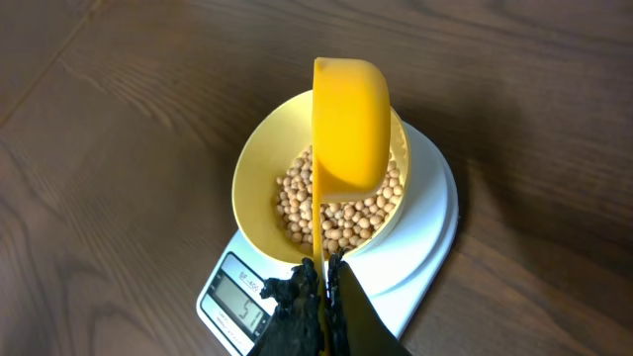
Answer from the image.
- How far is the scoop seen at [348, 125] from me, looking through this camera in cm? Tell me briefly.
- Close to 11.0 cm.
- How far is the bowl seen at [259, 173] from me, looking through this camera in cm? Tell me briefly.
- Close to 23.5 cm.
- How far is point [131, 139] from me, looking through this camera in cm? Tell me briefly.
- Close to 44.4 cm.
- How far is point [257, 154] from me, looking through this camera in cm? Tell me briefly.
- Close to 23.3 cm.
- How far is point [558, 304] from me, looking through this camera in cm? Tell me briefly.
- Close to 18.8 cm.
- How far is point [146, 131] from me, looking through this camera in cm? Tell me briefly.
- Close to 43.7 cm.
- What's the z-distance of point [543, 189] from the camera in cm? Tell me briefly.
- The depth is 21.4 cm.
- Which one is more distant from the lens: point [488, 33] or point [87, 258]? Tell me briefly.
- Point [87, 258] sits farther back.
